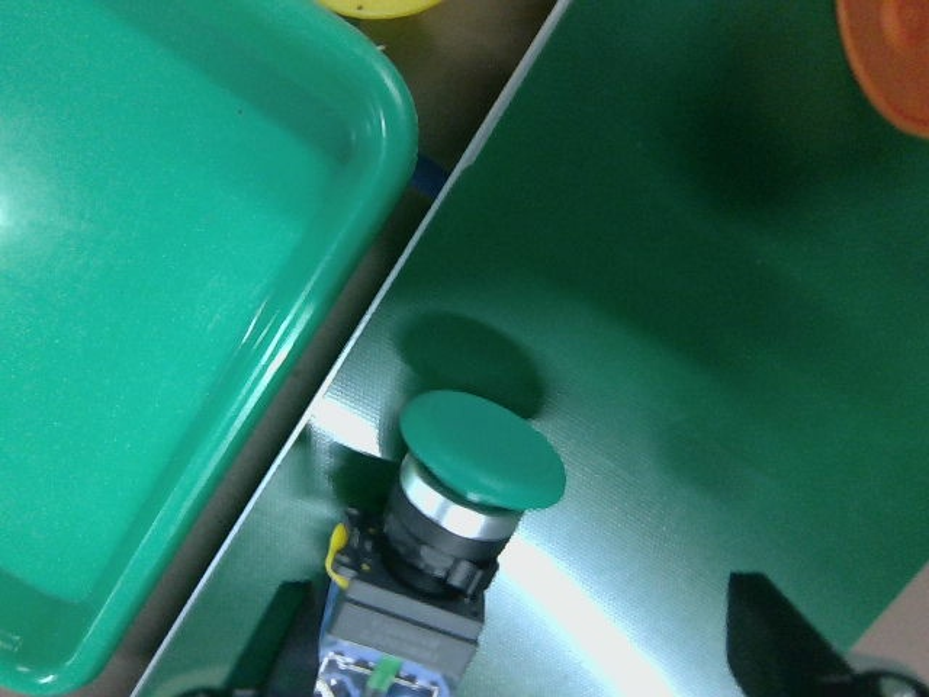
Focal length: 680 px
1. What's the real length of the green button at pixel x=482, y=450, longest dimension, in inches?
1.5 in.
